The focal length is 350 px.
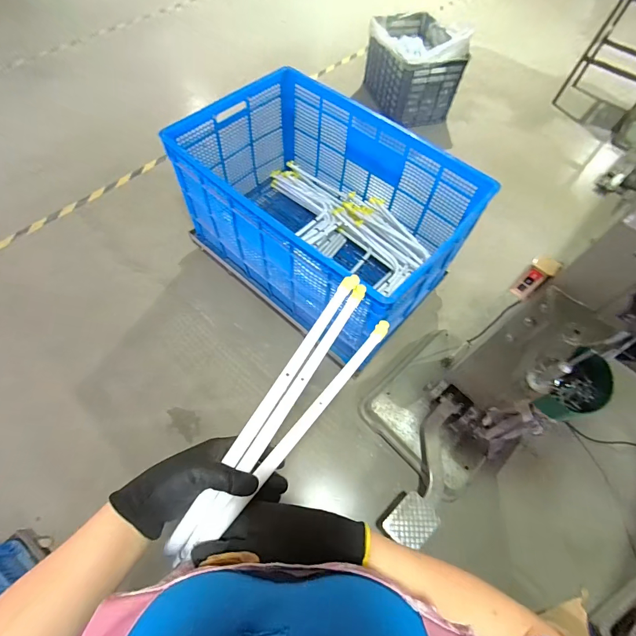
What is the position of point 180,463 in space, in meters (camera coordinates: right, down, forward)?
(-0.144, 0.152, 0.370)

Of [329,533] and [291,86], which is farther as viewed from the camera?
[291,86]

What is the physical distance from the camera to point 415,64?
2.07 m

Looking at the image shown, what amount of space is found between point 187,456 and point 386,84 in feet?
8.72

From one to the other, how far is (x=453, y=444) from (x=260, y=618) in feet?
4.43

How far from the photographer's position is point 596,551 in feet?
4.76

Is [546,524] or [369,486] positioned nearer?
[369,486]

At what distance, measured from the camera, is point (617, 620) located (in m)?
1.19

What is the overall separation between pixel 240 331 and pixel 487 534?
4.233ft

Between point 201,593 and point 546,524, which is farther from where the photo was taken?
point 546,524

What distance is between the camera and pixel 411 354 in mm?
1573

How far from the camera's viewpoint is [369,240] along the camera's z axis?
5.432 feet

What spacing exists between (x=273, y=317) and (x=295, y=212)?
0.65 meters

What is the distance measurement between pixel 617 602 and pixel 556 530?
346 millimetres

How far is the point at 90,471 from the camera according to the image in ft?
4.11

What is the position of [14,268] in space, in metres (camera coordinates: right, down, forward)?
(-1.517, -0.247, 1.766)

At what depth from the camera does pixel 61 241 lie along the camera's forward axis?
1826 millimetres

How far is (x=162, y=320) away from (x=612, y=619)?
80.93 inches

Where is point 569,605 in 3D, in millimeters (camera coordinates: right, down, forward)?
(861, 986, 1213)

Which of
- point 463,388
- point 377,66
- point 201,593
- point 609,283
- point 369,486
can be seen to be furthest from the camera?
point 377,66

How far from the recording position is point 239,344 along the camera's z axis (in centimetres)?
156.5

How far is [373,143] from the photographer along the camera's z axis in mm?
1509

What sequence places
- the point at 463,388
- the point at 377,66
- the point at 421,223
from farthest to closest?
the point at 377,66 > the point at 421,223 > the point at 463,388
